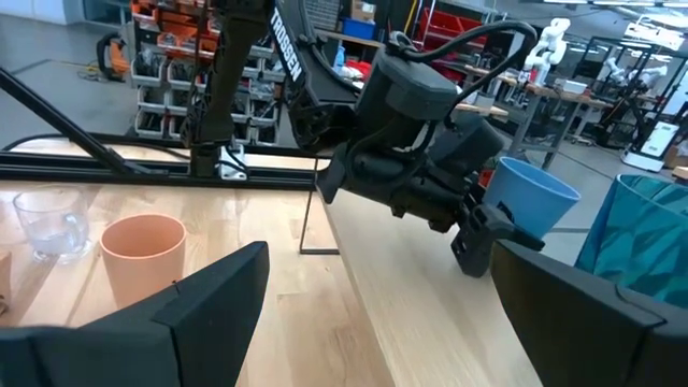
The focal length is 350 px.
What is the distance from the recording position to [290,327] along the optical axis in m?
0.442

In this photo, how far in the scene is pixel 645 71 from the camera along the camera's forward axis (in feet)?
15.811

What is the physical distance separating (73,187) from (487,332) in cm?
69.4

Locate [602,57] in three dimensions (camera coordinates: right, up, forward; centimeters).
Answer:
(364.9, 195.9, 487.5)

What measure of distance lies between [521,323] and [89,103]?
3.829m

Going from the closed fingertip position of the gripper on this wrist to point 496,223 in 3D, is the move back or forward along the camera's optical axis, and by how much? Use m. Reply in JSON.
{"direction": "forward", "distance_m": 0.159}

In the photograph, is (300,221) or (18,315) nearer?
(18,315)

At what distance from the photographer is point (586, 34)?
15.767 feet

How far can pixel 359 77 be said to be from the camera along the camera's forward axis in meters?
2.501

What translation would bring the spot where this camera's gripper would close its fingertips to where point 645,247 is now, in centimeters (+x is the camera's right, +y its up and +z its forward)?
(17.4, -1.4, 10.2)

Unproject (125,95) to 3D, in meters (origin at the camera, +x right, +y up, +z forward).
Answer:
(-2.159, 0.983, 3.370)

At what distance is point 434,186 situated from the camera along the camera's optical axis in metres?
0.323

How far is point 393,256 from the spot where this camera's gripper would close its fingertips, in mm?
272

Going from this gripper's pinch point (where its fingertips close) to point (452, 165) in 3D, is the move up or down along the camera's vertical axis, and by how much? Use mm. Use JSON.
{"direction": "up", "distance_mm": 47}

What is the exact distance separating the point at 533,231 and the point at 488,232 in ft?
0.306

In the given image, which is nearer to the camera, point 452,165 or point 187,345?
point 187,345

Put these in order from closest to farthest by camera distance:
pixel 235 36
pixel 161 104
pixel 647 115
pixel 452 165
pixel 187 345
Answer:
pixel 187 345, pixel 452 165, pixel 235 36, pixel 161 104, pixel 647 115

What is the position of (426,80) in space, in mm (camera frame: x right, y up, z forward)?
(62, 89, 268)

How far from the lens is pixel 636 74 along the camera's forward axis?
4.847 meters

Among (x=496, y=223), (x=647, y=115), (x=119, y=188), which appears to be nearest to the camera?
(x=496, y=223)

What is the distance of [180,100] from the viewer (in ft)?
6.944

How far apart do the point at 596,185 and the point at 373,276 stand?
15.758 ft

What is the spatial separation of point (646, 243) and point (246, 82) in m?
2.191

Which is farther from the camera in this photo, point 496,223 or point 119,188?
point 119,188

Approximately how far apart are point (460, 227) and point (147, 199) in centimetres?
55.3

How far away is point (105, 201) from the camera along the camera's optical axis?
59.2 cm

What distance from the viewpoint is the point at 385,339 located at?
27.3 cm
